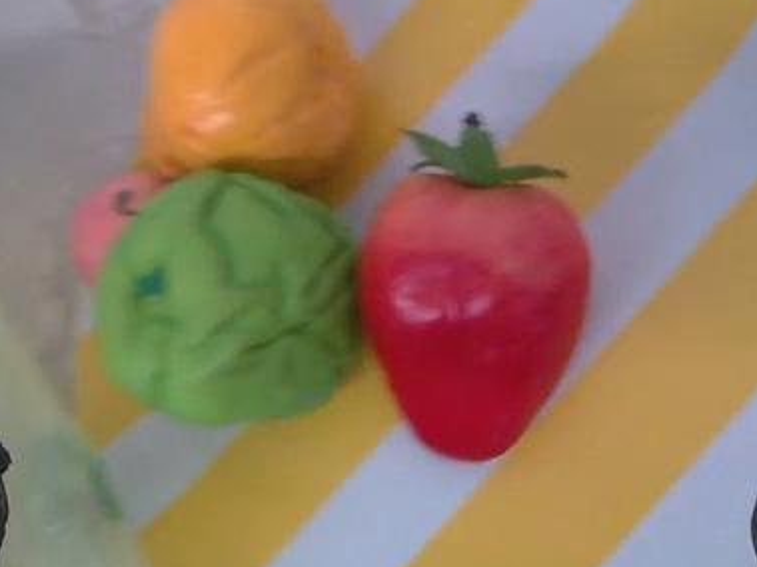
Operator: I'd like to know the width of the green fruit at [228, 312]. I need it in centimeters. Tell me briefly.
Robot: Roughly 6.7 centimetres.
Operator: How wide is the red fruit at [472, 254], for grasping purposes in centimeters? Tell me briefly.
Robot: It's about 5.8 centimetres across.
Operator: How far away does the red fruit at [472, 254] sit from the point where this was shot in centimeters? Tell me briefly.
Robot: Around 18.5 centimetres.
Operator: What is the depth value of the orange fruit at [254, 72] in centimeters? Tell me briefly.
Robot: Somewhere near 21.4 centimetres.
